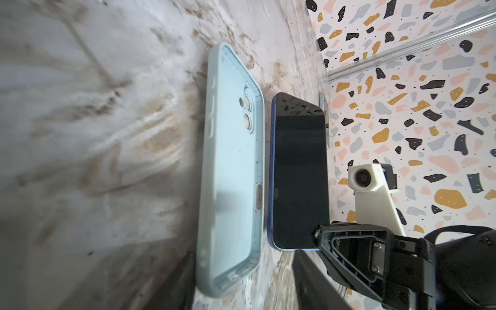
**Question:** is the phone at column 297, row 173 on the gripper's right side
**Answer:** yes

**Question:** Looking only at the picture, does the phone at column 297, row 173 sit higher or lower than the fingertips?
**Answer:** higher

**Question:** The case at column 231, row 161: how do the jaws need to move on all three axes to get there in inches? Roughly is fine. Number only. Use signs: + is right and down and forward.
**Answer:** (0, -1, 2)

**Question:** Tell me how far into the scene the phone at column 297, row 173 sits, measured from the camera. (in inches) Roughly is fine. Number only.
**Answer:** 7

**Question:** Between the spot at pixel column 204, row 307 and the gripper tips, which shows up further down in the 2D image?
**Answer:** the spot at pixel column 204, row 307

